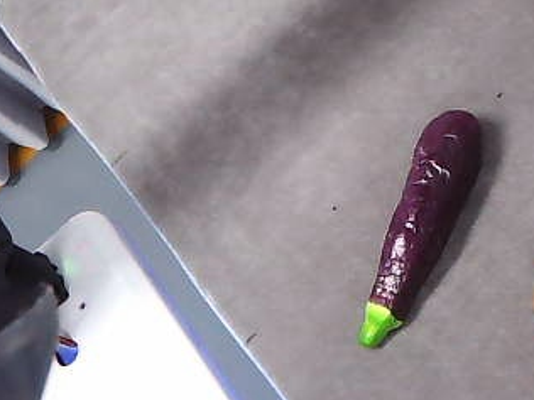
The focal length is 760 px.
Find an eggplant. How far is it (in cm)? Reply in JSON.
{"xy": [445, 164], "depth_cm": 49.5}
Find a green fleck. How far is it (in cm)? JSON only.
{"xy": [381, 321], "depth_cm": 48.2}
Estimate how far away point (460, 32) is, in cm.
57.8
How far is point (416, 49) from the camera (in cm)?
58.7
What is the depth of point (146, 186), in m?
0.634
